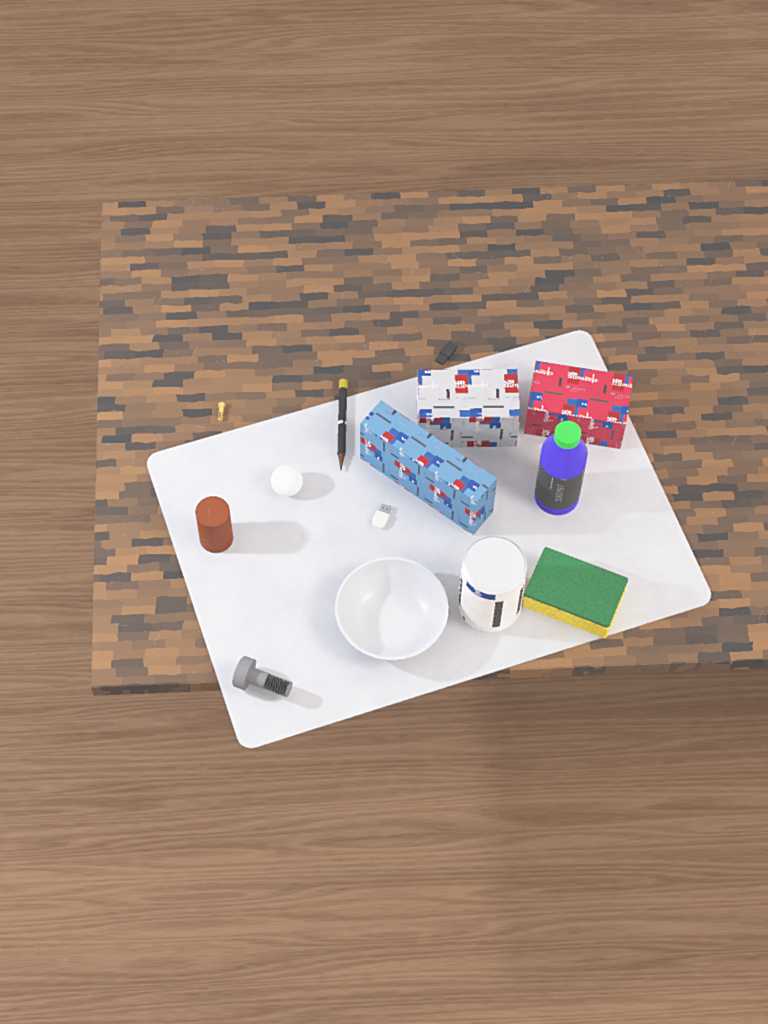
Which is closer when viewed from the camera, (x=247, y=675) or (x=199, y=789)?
(x=247, y=675)

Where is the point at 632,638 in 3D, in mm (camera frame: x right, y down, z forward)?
(292, 148, 2330)

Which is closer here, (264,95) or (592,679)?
(592,679)

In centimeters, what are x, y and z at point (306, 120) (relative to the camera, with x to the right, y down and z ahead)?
(-13.6, -68.9, 349.5)

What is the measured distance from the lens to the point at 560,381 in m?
2.421

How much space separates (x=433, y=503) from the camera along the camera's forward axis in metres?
2.396

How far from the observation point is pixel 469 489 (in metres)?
2.322

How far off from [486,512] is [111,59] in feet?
5.097

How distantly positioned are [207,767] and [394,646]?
2.304 ft

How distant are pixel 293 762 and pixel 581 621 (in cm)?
75.6

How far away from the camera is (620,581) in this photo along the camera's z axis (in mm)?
2324

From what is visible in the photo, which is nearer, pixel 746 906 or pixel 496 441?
pixel 496 441

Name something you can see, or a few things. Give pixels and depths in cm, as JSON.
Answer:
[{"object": "bolt", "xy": [258, 678], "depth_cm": 227.0}, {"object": "bottle", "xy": [561, 470], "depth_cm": 230.9}]

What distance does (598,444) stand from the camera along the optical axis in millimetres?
2447

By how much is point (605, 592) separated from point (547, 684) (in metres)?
0.696

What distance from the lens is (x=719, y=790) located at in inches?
114.78

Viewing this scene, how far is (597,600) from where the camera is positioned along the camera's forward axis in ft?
7.584

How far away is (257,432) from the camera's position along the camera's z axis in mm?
2456
